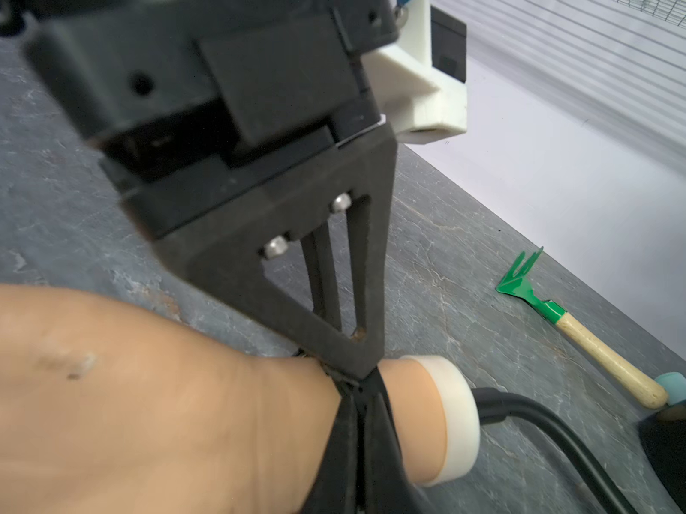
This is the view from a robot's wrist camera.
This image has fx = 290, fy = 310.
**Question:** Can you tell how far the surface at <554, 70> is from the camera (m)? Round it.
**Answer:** 0.38

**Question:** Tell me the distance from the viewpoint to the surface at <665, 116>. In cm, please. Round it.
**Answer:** 32

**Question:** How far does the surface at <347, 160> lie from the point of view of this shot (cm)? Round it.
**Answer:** 7

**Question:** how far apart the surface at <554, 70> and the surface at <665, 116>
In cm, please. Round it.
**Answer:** 14

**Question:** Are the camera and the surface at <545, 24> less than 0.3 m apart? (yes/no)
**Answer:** No.

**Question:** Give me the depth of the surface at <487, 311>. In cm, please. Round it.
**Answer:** 26

